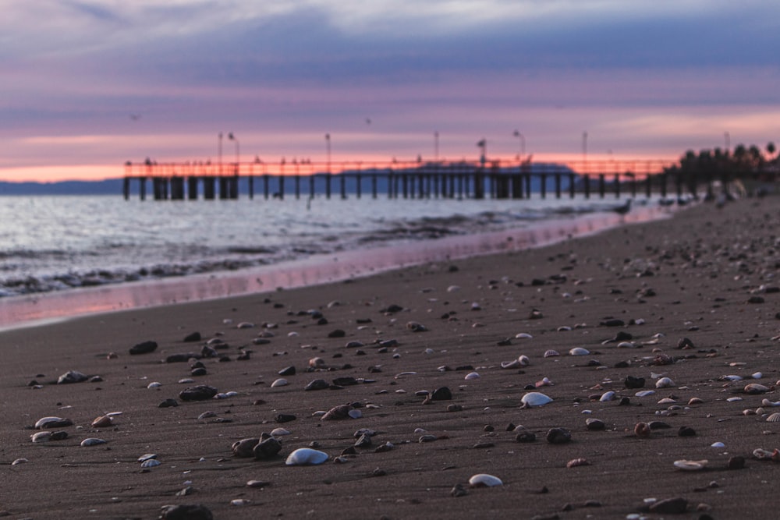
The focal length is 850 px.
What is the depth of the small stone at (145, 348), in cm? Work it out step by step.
Edge pixels: (128, 351), (158, 345)
Real size ≈ 25.0 cm
Apparent size = √((158 - 128)² + (351 - 345)²) = 31 px
Distance from the camera = focal length × real size / apparent size = 850 × 25.0 / 31 = 685.5 cm
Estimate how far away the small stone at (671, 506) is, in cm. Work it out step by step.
Edge pixels: (649, 506), (688, 506)
Real size ≈ 12.1 cm
Apparent size = 688 - 649 = 39 px
Distance from the camera = focal length × real size / apparent size = 850 × 12.1 / 39 = 263.7 cm
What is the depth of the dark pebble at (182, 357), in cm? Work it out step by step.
Edge pixels: (164, 359), (200, 356)
Real size ≈ 27.9 cm
Apparent size = √((200 - 164)² + (359 - 356)²) = 36 px
Distance from the camera = focal length × real size / apparent size = 850 × 27.9 / 36 = 658.8 cm
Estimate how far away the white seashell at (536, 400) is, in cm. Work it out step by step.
Edge pixels: (520, 401), (552, 399)
Real size ≈ 16.2 cm
Apparent size = √((552 - 520)² + (401 - 399)²) = 32 px
Distance from the camera = focal length × real size / apparent size = 850 × 16.2 / 32 = 430.3 cm
